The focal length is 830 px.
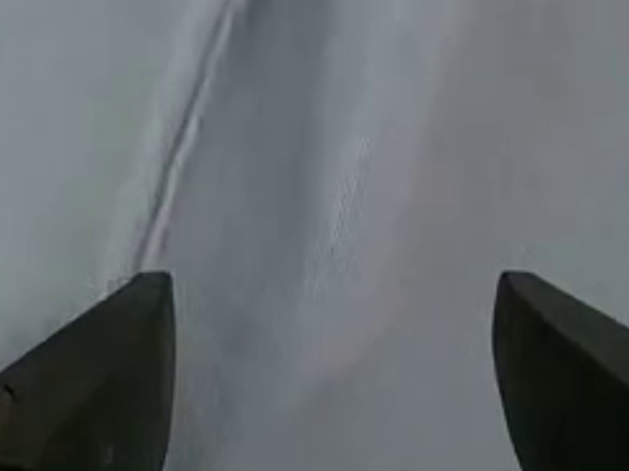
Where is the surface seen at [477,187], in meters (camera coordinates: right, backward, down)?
(0.046, -0.239, -0.014)

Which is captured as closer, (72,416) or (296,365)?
(72,416)

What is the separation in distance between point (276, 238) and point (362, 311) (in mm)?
33

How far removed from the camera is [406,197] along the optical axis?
9.46 inches

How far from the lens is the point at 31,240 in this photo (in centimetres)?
25.0

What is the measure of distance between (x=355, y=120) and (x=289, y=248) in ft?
0.138

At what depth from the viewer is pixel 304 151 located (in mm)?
245

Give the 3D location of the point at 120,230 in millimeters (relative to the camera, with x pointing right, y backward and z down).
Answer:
(-59, -247, -2)

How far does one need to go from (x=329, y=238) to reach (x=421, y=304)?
32 mm

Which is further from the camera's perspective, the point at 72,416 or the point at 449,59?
the point at 449,59

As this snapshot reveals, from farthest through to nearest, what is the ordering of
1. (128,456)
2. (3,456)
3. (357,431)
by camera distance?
(357,431), (128,456), (3,456)

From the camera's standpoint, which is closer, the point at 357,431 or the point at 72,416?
the point at 72,416

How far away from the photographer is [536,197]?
23.8 cm

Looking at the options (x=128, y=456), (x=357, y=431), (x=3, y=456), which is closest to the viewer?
(x=3, y=456)

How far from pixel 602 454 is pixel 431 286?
0.514ft

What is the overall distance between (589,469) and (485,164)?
162 mm

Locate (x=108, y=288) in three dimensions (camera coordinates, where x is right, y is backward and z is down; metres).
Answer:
(-0.063, -0.247, 0.016)

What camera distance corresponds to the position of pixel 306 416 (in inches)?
9.40

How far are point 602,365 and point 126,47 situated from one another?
20.5 centimetres

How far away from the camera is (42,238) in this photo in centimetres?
25.0

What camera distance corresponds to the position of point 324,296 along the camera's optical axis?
0.240m

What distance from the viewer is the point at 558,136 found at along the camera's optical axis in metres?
0.238

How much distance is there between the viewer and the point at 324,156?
0.794 ft
